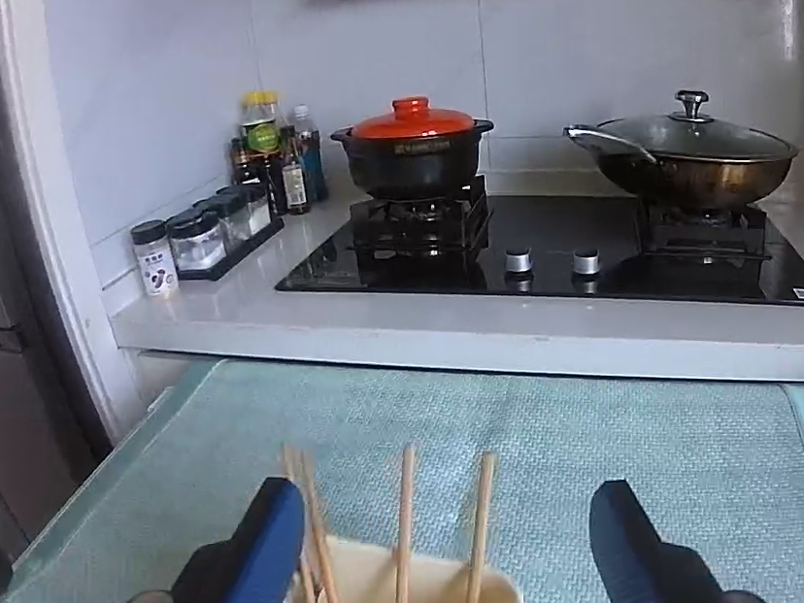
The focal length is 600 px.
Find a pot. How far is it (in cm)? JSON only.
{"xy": [418, 150], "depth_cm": 83.6}
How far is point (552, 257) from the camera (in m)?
0.826
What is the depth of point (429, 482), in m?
0.543
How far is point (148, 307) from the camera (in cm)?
81.8
